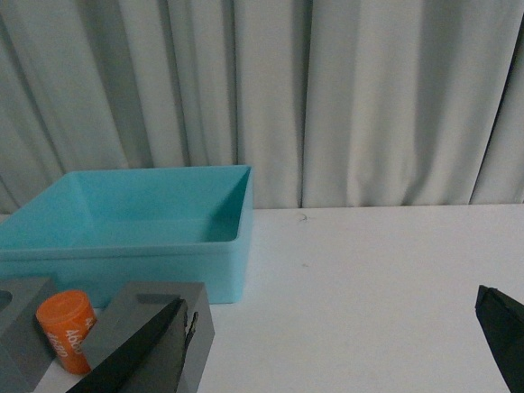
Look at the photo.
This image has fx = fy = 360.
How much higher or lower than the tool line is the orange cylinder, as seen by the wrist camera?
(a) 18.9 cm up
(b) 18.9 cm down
b
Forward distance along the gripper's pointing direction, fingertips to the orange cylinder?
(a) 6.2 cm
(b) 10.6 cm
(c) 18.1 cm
c
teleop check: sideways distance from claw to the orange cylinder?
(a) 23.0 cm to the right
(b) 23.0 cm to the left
b
